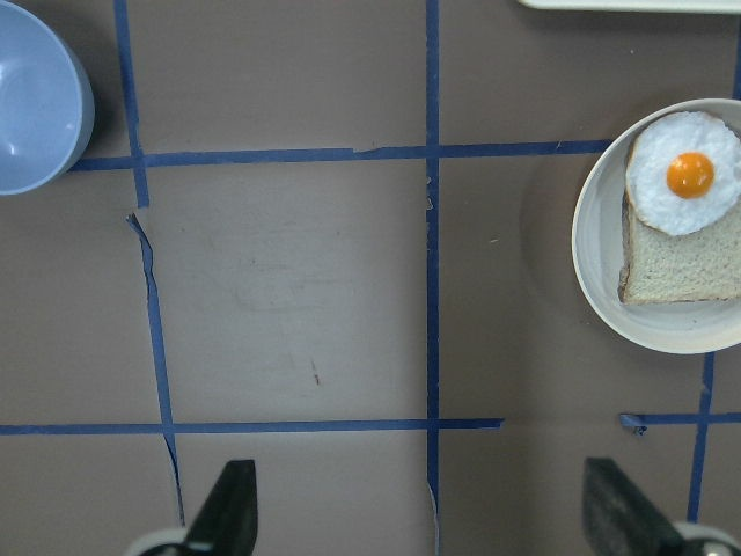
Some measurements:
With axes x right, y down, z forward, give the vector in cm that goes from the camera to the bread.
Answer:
(25.8, -0.8, 43.4)
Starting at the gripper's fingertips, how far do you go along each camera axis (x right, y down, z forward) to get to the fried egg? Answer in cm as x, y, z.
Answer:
(22.1, -13.6, 24.3)
